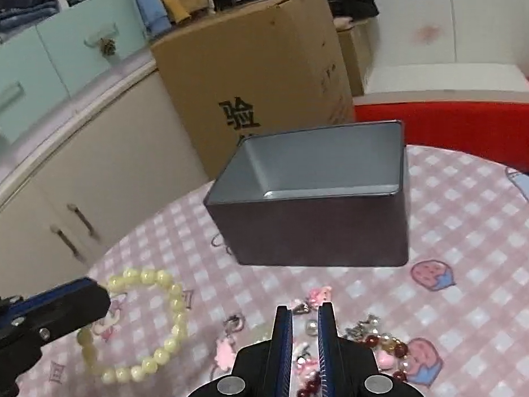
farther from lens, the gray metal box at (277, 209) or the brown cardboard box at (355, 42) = the brown cardboard box
